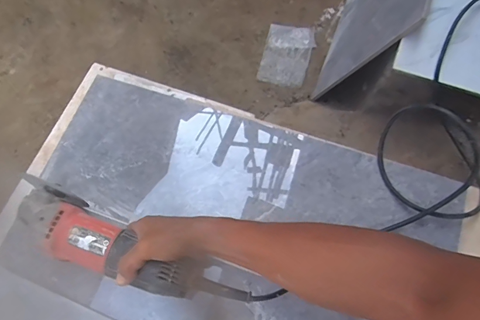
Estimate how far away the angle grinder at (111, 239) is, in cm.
46.8
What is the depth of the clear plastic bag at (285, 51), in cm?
87.4
